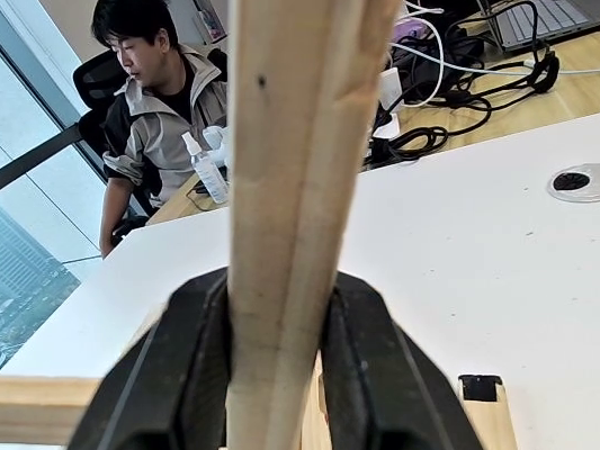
How much larger is the depth of point (439, 177) than that of point (410, 251)? Roughly is fine. Answer: Roughly 0.08 m.
I want to know how far point (9, 16) is from the camera. Roughly is fine. Answer: Close to 1.38 m.
Estimate how far from the lens point (167, 178) is. Roughly is fine. Answer: Depth: 1.13 m.
